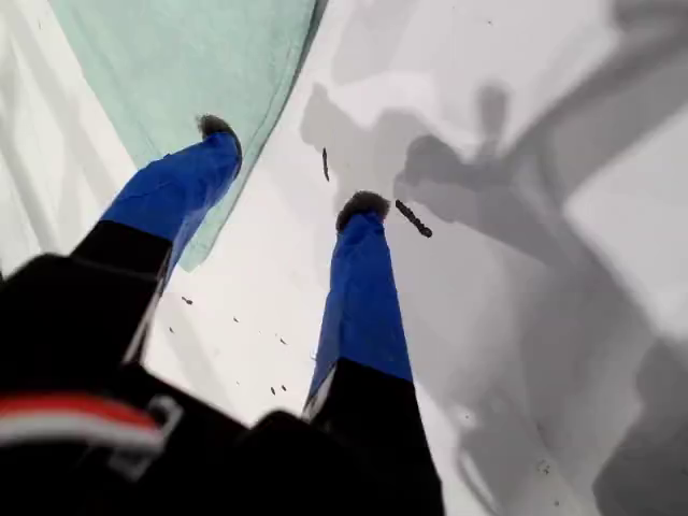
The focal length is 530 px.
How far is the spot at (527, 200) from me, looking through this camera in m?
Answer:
0.134 m
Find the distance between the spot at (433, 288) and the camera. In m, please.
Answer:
0.169 m
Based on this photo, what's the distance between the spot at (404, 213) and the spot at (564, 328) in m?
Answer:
0.056 m
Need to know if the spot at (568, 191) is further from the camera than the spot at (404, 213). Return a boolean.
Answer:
false
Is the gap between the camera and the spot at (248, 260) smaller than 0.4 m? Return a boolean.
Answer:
true
